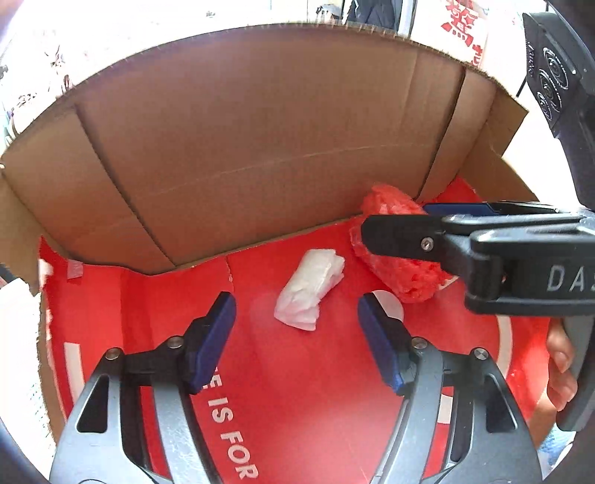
Carrying the cardboard box seen at column 203, row 146 to the small white cloth seen at column 319, row 273 means a horizontal move to the right in the frame.
Vertical direction of the small white cloth seen at column 319, row 273 from the cardboard box seen at column 203, row 146 in the frame: down
